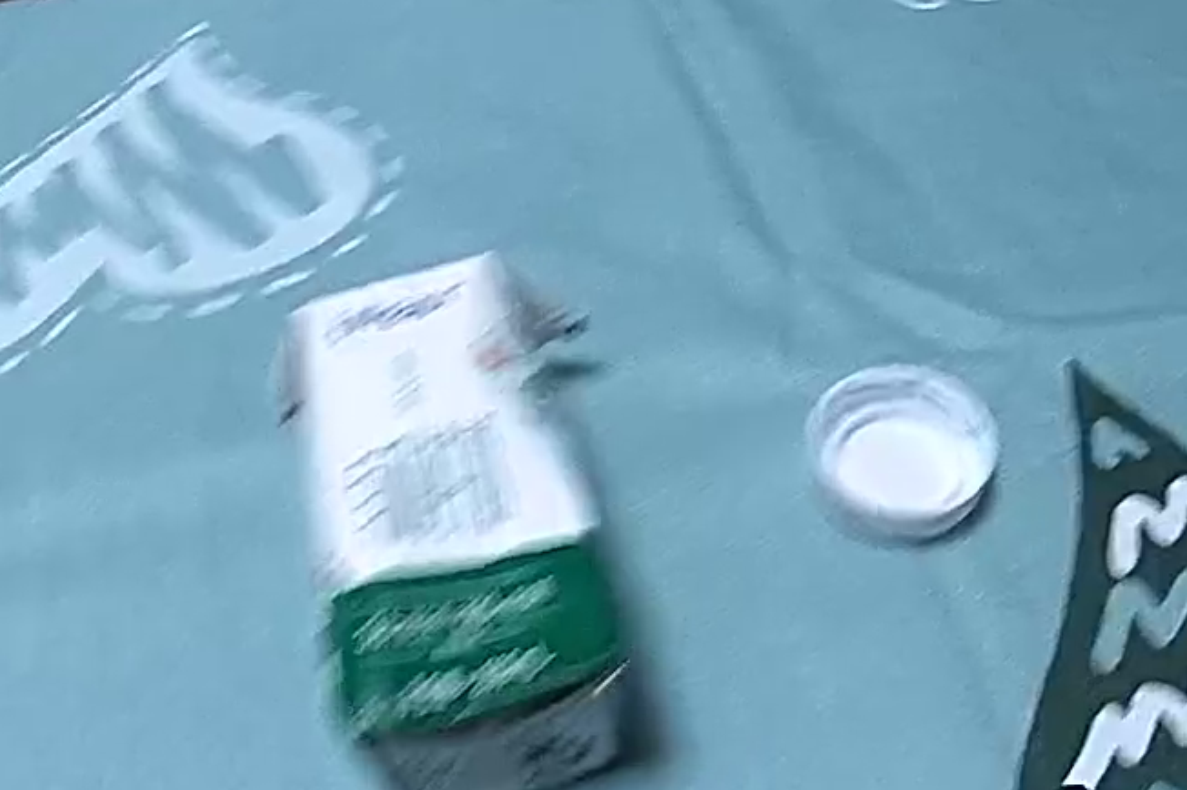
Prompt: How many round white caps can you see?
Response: There is one round white cap.

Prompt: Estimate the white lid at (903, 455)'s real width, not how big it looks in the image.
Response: 4.1 centimetres

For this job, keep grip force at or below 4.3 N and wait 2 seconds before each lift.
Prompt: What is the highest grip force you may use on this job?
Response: The highest grip force I may use is 4.3 N.

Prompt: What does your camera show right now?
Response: A blurry view of a white and green box and a round white cap lying on blue fabric with white and dark green printed patterns.

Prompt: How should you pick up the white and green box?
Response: Grip it gently by its two long sides so the box doesn't get crushed.

